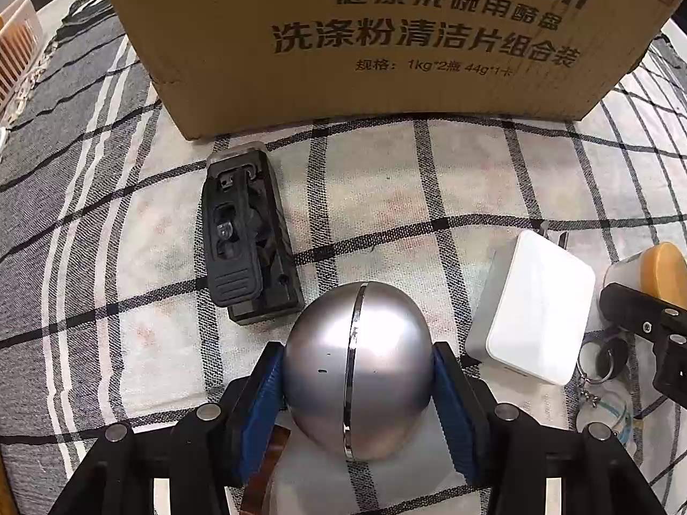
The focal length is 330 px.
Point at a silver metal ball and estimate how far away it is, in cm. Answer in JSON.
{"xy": [359, 348], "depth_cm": 9.9}
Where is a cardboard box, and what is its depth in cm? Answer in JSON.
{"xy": [266, 13], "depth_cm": 8.1}
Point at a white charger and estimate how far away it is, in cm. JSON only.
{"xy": [528, 324], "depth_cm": 10.9}
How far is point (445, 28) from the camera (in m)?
0.095
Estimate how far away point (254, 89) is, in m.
0.116
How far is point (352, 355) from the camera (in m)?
0.098
